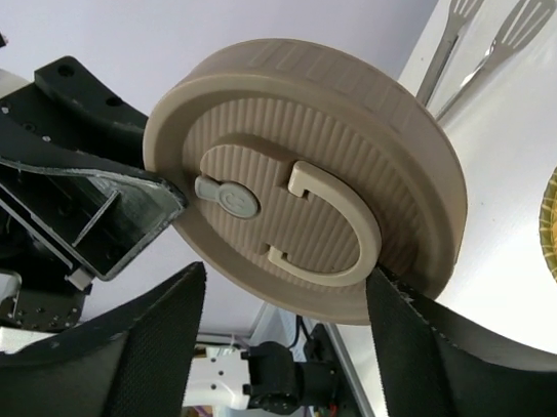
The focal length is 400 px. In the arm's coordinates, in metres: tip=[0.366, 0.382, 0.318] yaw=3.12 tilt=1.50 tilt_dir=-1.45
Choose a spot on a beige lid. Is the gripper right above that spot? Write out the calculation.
Beige lid: pixel (315, 171)
Going straight down, the gripper lands at: (297, 270)
Offset right in the picture ≈ 0.042 m
Offset up in the picture ≈ 0.013 m
Picture right, in the arm's axes = (cos(yaw), sin(yaw)) = (cos(3.12), sin(3.12)) = (-1.000, 0.022)
Picture up, in the arm's axes = (-sin(yaw), cos(yaw)) = (-0.022, -1.000)
Move = offset right · picture right + offset up · picture up = 0.042 · (-1.000, 0.022) + 0.013 · (-0.022, -1.000) = (-0.042, -0.012) m
New position = tip + move = (0.366, 0.382) + (-0.042, -0.012) = (0.324, 0.370) m
Distance to move = √((-0.042)² + (-0.012)²) = 0.044 m
Lined up (within 0.02 m)? 0.044 ≥ 0.02, so no
